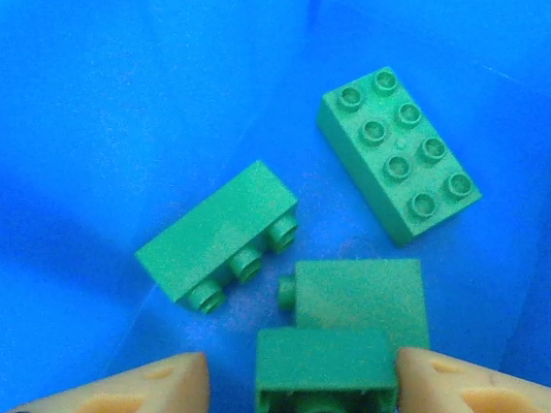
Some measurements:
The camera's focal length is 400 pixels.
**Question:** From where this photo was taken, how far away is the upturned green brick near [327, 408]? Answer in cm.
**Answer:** approximately 8.3 centimetres

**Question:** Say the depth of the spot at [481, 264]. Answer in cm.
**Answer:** approximately 14.5 centimetres

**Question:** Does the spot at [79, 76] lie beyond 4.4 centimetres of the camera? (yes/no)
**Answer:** yes

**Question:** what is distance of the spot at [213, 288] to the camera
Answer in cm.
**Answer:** approximately 11.8 centimetres

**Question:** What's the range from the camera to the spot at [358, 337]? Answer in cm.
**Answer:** approximately 9.1 centimetres

